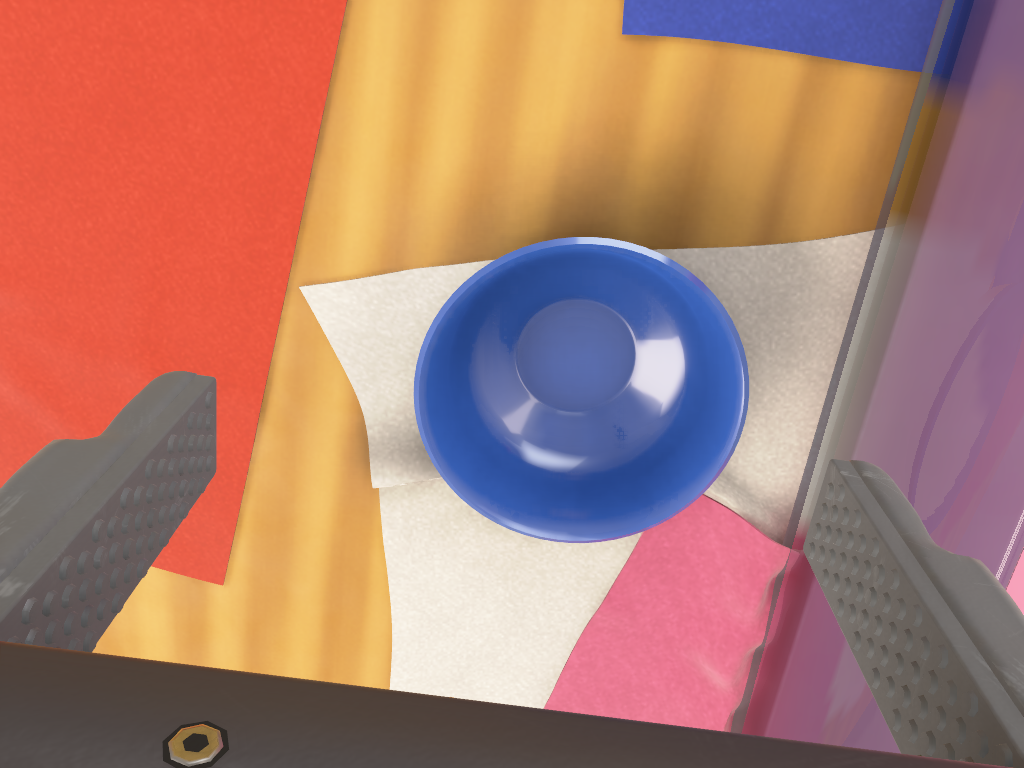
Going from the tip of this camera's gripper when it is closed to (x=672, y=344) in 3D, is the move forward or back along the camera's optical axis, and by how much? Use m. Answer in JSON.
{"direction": "forward", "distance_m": 0.174}

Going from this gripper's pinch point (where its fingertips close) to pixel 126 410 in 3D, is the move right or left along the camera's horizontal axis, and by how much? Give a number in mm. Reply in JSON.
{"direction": "left", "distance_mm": 62}

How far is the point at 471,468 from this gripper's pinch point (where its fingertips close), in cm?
17.1

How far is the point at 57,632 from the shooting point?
0.351 ft

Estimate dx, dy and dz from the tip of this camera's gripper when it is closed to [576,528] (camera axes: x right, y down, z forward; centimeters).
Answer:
(2.3, 3.9, 16.9)

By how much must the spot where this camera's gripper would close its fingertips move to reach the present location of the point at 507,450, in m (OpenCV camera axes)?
(-0.003, 0.011, 0.188)

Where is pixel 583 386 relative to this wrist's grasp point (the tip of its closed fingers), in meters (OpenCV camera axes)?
(0.027, -0.014, 0.190)

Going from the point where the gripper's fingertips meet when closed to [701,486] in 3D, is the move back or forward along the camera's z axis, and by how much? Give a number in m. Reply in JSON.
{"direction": "forward", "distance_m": 0.156}

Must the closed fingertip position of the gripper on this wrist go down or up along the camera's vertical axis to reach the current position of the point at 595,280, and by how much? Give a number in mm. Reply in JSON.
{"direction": "up", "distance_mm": 53}

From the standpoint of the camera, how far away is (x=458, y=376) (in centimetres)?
33.8

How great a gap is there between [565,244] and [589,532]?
4.33 inches

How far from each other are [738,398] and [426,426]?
10.9 centimetres

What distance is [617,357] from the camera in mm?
348

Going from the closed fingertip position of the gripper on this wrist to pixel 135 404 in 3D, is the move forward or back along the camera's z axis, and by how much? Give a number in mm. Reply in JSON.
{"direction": "back", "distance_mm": 20}

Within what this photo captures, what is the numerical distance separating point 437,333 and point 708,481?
0.110 metres

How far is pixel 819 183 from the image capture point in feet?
1.071

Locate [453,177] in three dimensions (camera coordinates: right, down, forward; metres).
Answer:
(-0.022, -0.077, 0.330)

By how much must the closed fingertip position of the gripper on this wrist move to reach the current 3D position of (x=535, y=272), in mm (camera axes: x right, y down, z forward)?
(7, -56, 163)

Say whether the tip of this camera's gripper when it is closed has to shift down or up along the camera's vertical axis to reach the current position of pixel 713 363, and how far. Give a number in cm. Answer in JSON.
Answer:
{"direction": "up", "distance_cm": 2.2}

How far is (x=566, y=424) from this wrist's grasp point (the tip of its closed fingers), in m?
0.195
